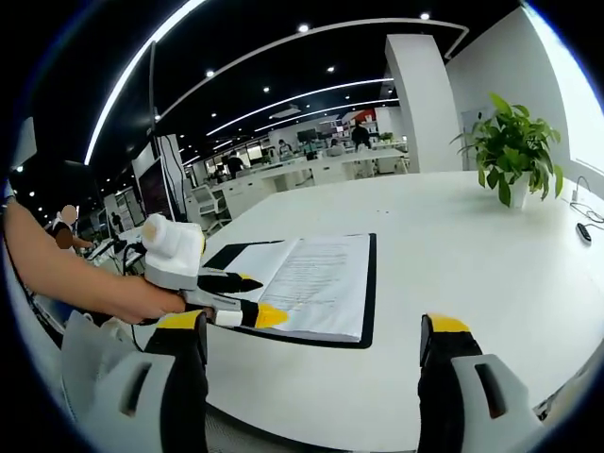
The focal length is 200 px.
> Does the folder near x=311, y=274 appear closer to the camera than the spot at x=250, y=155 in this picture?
Yes.
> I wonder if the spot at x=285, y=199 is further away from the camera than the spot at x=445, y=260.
Yes.
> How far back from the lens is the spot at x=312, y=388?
Approximately 17.9 centimeters.
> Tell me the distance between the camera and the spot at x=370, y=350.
Approximately 21.1 centimeters.
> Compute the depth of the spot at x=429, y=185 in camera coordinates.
Approximately 76.1 centimeters.
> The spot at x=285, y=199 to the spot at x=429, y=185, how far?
Approximately 73.2 centimeters.
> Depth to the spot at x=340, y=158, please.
Approximately 288.0 centimeters.
